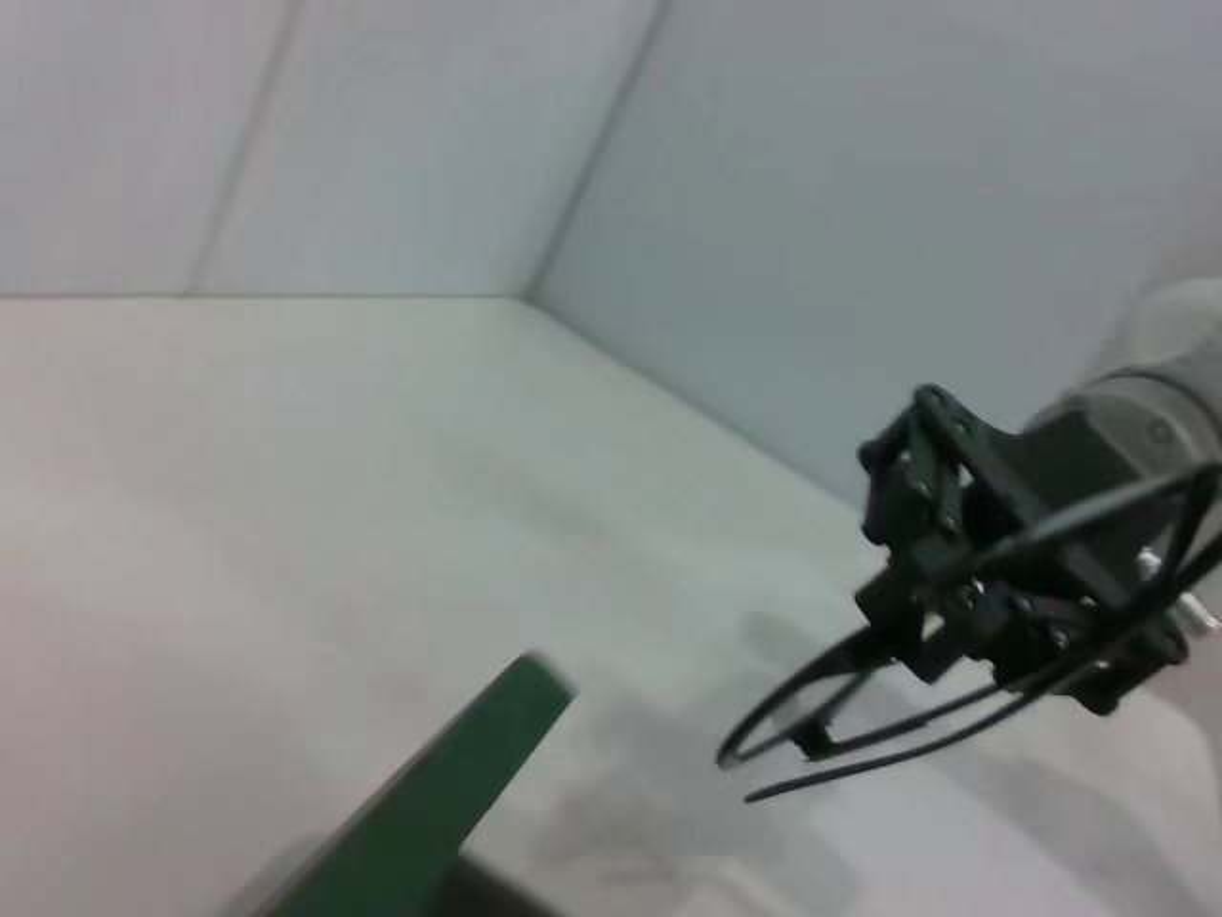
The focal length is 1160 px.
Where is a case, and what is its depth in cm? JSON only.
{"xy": [449, 793], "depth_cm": 21.8}
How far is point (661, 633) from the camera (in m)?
0.521
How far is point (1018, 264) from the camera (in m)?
0.811
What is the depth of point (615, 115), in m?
0.897
